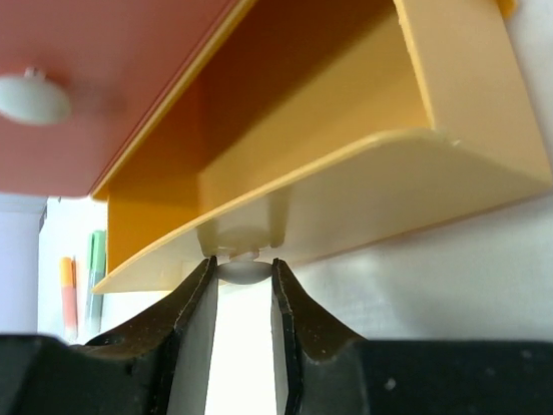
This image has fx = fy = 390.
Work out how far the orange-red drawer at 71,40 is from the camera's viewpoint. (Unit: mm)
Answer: 96 mm
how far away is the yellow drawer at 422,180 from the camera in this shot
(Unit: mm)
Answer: 81 mm
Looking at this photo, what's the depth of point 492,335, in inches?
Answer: 4.4 in
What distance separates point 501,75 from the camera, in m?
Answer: 0.096 m
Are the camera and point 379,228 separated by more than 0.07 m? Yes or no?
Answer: Yes
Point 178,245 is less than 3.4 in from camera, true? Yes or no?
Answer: No
